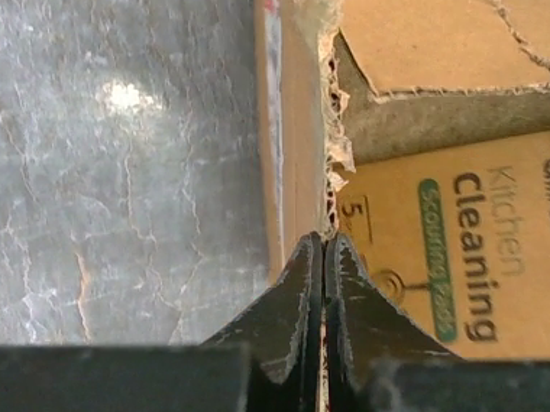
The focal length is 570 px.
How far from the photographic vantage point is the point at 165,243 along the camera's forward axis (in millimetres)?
341

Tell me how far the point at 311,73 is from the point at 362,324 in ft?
0.207

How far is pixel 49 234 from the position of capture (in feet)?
1.060

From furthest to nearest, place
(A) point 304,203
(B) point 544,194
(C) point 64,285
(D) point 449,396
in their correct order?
(C) point 64,285
(B) point 544,194
(A) point 304,203
(D) point 449,396

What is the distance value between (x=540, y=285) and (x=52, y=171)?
0.244 m

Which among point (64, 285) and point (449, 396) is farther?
point (64, 285)

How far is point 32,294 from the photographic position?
0.336 meters

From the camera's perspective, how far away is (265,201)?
1.125 feet

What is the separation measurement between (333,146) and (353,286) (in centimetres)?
3.7

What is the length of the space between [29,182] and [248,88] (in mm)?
124

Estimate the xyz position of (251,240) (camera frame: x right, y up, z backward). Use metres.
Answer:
(-0.014, -0.021, -0.354)

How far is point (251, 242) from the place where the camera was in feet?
1.163

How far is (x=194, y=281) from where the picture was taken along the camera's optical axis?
0.357 m

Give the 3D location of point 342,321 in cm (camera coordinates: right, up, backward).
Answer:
(1.1, -1.8, -8.9)

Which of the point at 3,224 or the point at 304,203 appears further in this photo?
the point at 3,224

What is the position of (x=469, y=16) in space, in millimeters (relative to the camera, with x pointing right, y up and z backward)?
(59, 58, -165)

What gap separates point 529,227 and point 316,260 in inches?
4.22

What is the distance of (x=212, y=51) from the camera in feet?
0.984

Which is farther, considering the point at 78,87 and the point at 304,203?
the point at 78,87

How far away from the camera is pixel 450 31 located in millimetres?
158

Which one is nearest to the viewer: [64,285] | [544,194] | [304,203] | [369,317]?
[369,317]

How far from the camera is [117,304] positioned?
35.1 centimetres

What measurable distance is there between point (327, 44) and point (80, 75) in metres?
0.206
